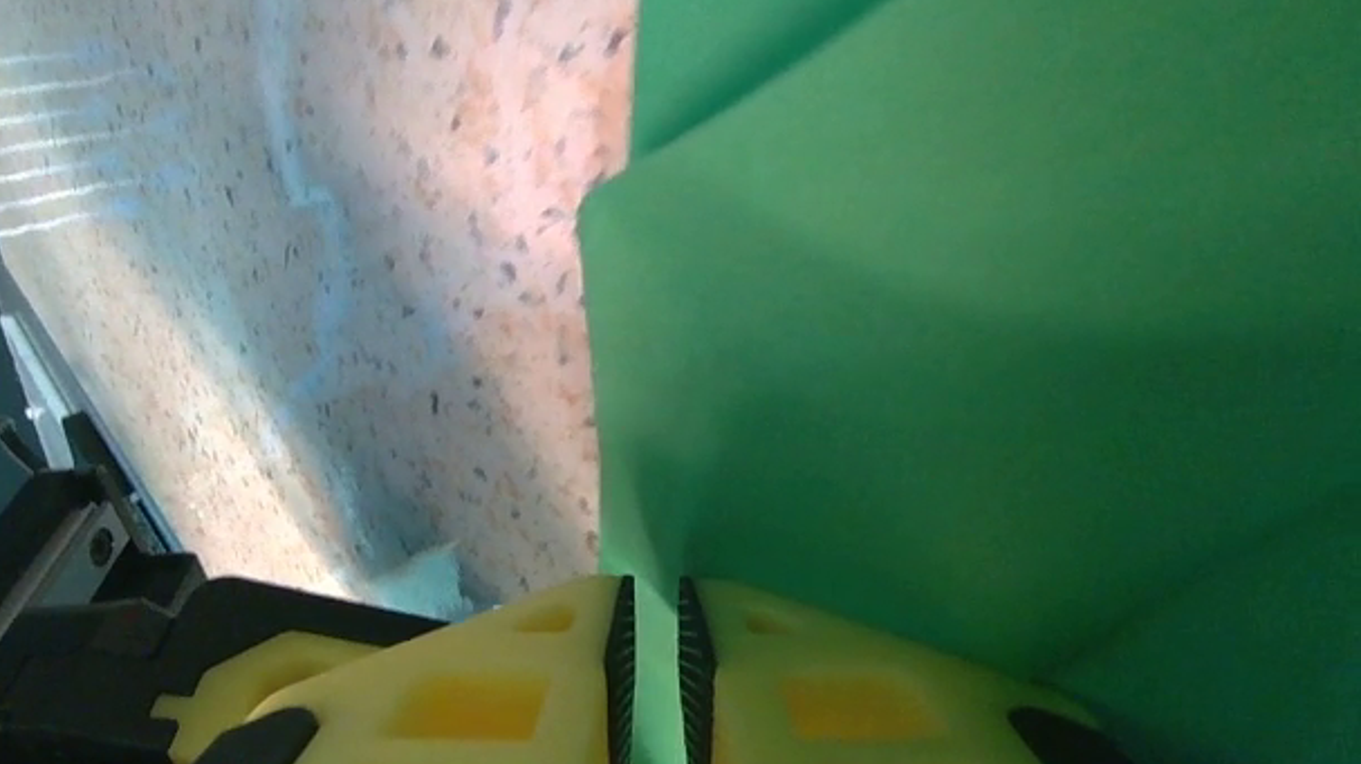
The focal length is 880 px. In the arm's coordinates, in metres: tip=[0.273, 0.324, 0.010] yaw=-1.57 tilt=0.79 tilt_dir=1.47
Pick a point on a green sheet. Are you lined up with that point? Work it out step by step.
Green sheet: pixel (974, 325)
Where the gripper would land if lowered vertically: (678, 603)
Error right in the image ≈ 0.028 m
Error up in the image ≈ 0.042 m
Image right, in the arm's axes = (cos(yaw), sin(yaw)) = (cos(-1.57), sin(-1.57)) = (0.001, -1.000)
Image up, in the arm's axes = (-sin(yaw), cos(yaw)) = (1.000, 0.001)
Move = error right * image right + error up * image up = 0.028 * (0.001, -1.000) + 0.042 * (1.000, 0.001) = (0.042, -0.028) m
Target = tip + move = (0.273, 0.324) + (0.042, -0.028) = (0.315, 0.296) m
Length of the move = sqrt(0.042^2 + (-0.028)^2) = 0.050 m
Lined up (within 0.02 m)? 0.050 >= 0.02, so no
